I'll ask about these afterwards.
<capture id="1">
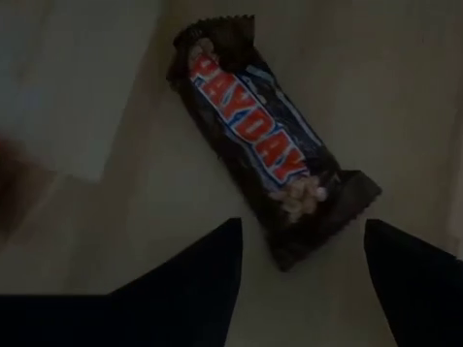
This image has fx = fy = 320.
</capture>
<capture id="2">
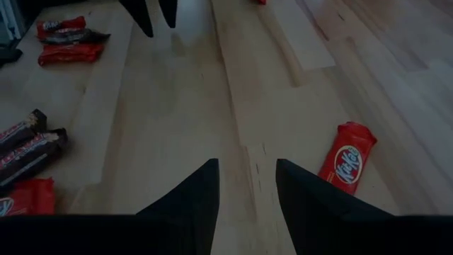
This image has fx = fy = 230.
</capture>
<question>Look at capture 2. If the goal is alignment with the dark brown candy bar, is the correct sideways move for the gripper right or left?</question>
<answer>left</answer>
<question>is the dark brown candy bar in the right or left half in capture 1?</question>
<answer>right</answer>
